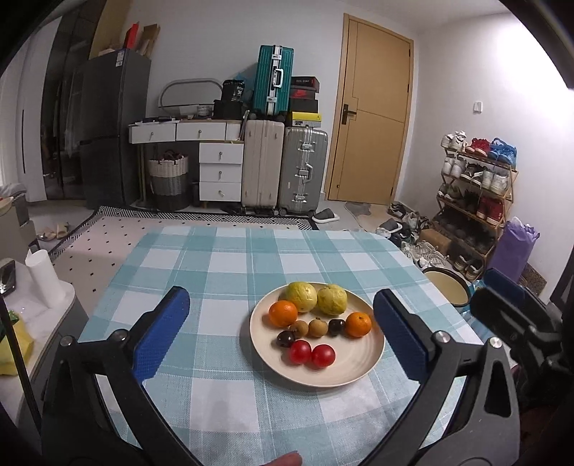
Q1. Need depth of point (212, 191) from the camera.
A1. 1.700 m

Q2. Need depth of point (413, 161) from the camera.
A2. 2.141 m

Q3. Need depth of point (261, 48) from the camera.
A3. 1.289 m

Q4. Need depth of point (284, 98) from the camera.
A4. 1.505 m

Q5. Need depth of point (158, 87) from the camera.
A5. 1.580 m

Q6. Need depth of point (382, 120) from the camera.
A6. 2.039 m

